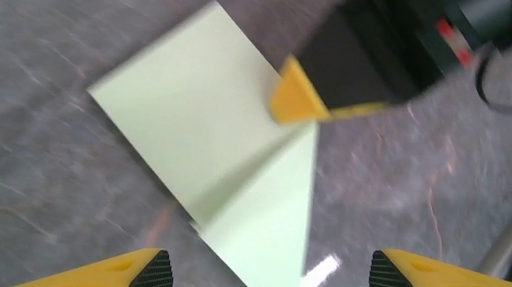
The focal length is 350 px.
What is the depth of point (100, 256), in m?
0.191
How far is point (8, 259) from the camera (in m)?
0.176
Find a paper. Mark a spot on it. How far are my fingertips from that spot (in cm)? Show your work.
Where the fingertips would meet: at (270, 264), depth ~ 9.4 cm
Paper: at (187, 99), depth ~ 22.0 cm
Ahead = object depth - fingertip depth = 22.0 - 9.4 = 12.6 cm
Right of the fingertips ~ -5.1 cm
Down from the fingertips ~ -5.8 cm
Total distance = sqrt(ahead**2 + right**2 + down**2) = sqrt(12.6**2 + (-5.1)**2 + (-5.8)**2) = 14.8 cm
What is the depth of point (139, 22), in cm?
23.9
